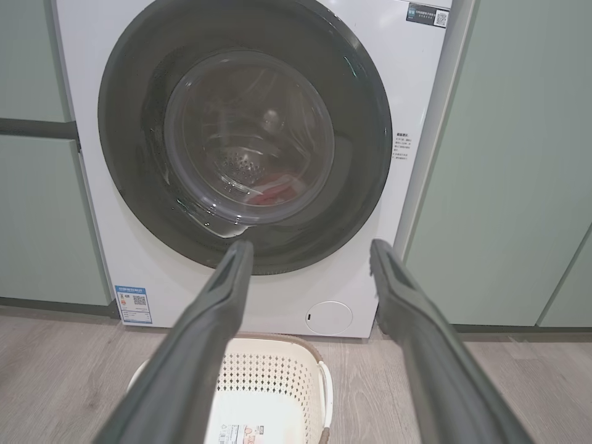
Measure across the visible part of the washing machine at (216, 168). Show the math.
True size ≈ 60.1 cm
Edge pixels: (85, 168), (411, 168)
Apparent size = 411 − 85 = 326 px
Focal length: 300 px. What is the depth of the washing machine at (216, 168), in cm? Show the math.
Distance from the camera = focal length × true size ÷ apparent size = 300 × 60.1 ÷ 326 = 55.3 cm
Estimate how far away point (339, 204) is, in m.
0.555
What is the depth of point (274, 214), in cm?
60.2
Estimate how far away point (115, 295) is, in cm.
68.2
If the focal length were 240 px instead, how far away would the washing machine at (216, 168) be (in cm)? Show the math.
Distance from the camera = focal length × true size ÷ apparent size = 240 × 60.1 ÷ 326 = 44.2 cm
